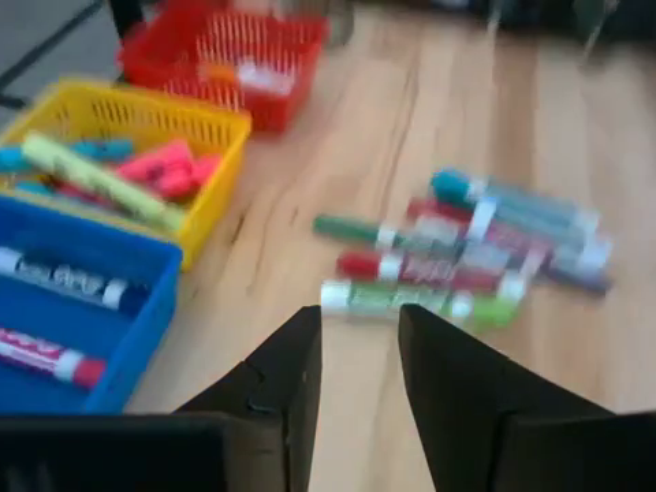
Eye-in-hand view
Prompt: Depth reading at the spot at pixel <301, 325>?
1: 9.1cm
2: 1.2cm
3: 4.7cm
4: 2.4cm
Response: 1: 9.1cm

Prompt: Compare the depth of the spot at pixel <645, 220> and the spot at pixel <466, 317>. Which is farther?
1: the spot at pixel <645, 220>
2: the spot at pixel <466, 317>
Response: 1: the spot at pixel <645, 220>

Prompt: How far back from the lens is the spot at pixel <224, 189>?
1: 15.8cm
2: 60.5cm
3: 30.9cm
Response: 3: 30.9cm

